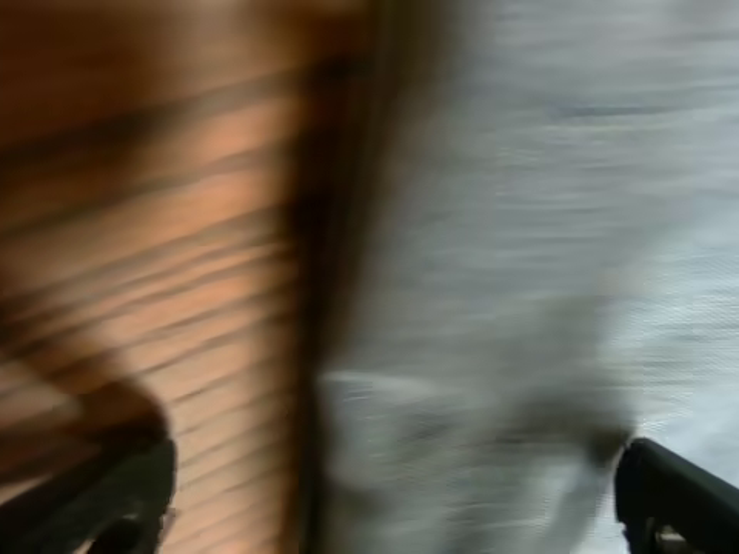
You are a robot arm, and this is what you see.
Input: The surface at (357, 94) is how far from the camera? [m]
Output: 0.086 m.
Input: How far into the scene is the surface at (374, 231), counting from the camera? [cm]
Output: 9.2 cm.
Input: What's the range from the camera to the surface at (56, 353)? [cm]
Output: 8.3 cm.
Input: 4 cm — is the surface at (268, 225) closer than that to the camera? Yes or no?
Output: No.
